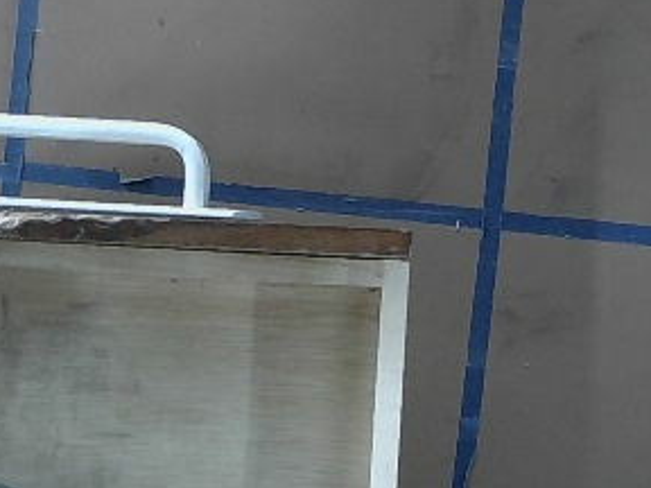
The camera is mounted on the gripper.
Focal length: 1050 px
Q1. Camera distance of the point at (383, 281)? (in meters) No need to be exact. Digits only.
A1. 0.36

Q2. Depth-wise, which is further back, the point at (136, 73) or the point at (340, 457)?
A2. point at (136, 73)

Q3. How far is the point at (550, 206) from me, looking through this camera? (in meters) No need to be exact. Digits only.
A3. 0.52

